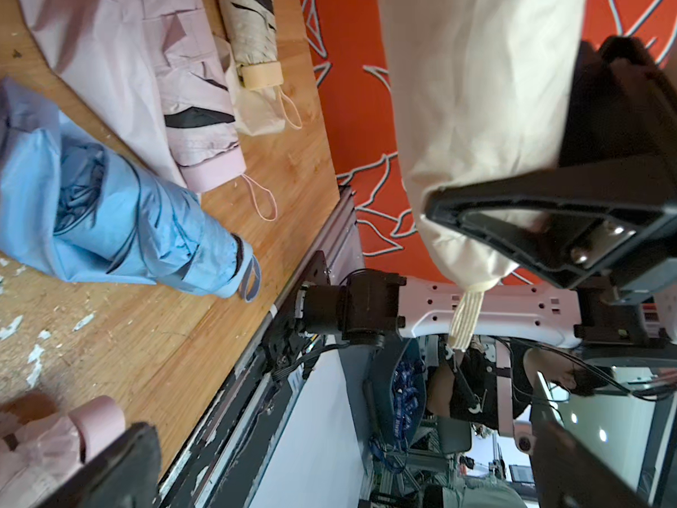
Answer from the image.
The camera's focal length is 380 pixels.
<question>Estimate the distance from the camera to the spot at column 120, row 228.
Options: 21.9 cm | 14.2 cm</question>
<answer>21.9 cm</answer>
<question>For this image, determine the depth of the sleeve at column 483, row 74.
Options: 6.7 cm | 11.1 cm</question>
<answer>11.1 cm</answer>
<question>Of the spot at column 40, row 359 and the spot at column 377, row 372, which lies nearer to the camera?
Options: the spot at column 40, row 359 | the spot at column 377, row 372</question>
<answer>the spot at column 40, row 359</answer>
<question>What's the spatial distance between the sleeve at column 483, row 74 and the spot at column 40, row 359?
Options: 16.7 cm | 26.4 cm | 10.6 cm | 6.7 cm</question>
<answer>26.4 cm</answer>
